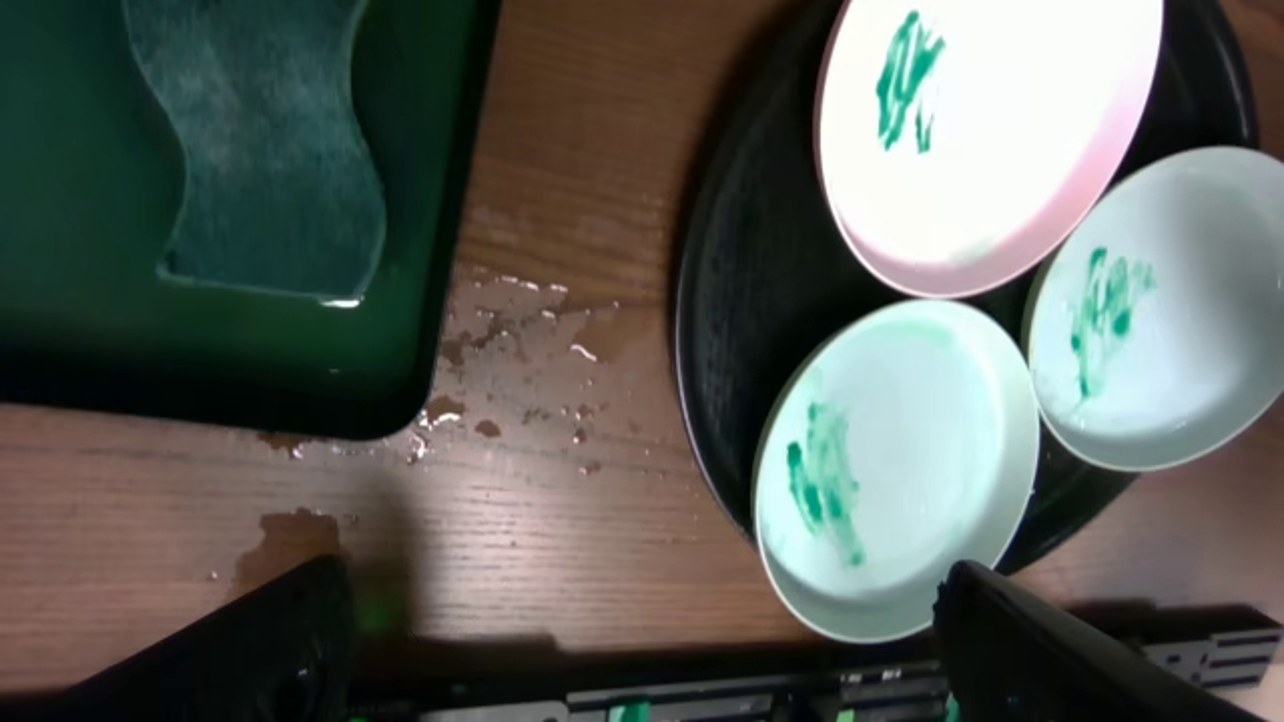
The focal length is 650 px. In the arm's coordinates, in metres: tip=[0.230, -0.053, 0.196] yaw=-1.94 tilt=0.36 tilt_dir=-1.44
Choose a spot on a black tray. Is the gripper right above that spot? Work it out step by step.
Black tray: pixel (777, 287)
Where the gripper would land: (496, 310)
Gap right in the image ≈ 0.132 m
Gap up in the image ≈ 0.005 m
Image right, in the arm's axes = (cos(yaw), sin(yaw)) = (cos(-1.94), sin(-1.94)) = (-0.361, -0.933)
Image up, in the arm's axes = (-sin(yaw), cos(yaw)) = (0.933, -0.361)
Move = gap right × image right + gap up × image up = 0.132 × (-0.361, -0.933) + 0.005 × (0.933, -0.361) = (-0.043, -0.125) m
Goal = tip + move = (0.230, -0.053) + (-0.043, -0.125) = (0.187, -0.178) m
Length of the move = √((-0.043)² + (-0.125)²) = 0.132 m
Lined up (within 0.02 m)? 0.132 ≥ 0.02, so no
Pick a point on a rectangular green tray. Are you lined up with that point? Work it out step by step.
Rectangular green tray: pixel (123, 341)
Where the gripper would land: (496, 310)
Gap right in the image ≈ -0.139 m
Gap up in the image ≈ -0.003 m
Image right, in the arm's axes = (cos(yaw), sin(yaw)) = (cos(-1.94), sin(-1.94)) = (-0.361, -0.933)
Image up, in the arm's axes = (-sin(yaw), cos(yaw)) = (0.933, -0.361)
Move = gap right × image right + gap up × image up = -0.139 × (-0.361, -0.933) + (-0.003) × (0.933, -0.361) = (0.047, 0.131) m
Goal = tip + move = (0.230, -0.053) + (0.047, 0.131) = (0.277, 0.078) m
Length of the move = √(0.047² + 0.131²) = 0.139 m
Lined up (within 0.02 m)? 0.139 ≥ 0.02, so no
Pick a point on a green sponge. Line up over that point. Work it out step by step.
Green sponge: pixel (243, 59)
Where the gripper would land: (496, 310)
Gap right in the image ≈ -0.078 m
Gap up in the image ≈ 0.093 m
Image right, in the arm's axes = (cos(yaw), sin(yaw)) = (cos(-1.94), sin(-1.94)) = (-0.361, -0.933)
Image up, in the arm's axes = (-sin(yaw), cos(yaw)) = (0.933, -0.361)
Move = gap right × image right + gap up × image up = -0.078 × (-0.361, -0.933) + 0.093 × (0.933, -0.361) = (0.115, 0.039) m
Goal = tip + move = (0.230, -0.053) + (0.115, 0.039) = (0.345, -0.014) m
Length of the move = √(0.115² + 0.039²) = 0.121 m
Lined up to begin with (within 0.02 m)? 0.121 ≥ 0.02, so no
